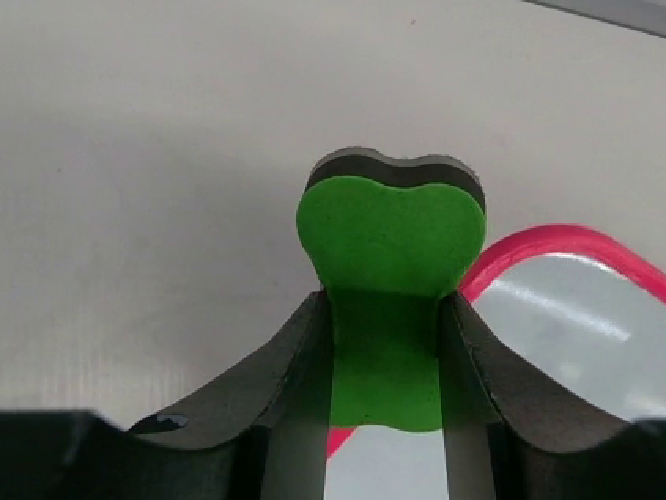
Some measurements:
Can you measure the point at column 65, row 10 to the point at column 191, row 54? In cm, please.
About 5.7 cm.
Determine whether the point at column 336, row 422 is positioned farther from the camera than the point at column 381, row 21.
No.
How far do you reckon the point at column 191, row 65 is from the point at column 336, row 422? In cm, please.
About 21.1 cm.
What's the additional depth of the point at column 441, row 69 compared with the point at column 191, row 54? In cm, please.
About 4.7 cm.
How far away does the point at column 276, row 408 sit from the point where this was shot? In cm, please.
About 8.2 cm.
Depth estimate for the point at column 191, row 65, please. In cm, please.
About 30.6 cm.
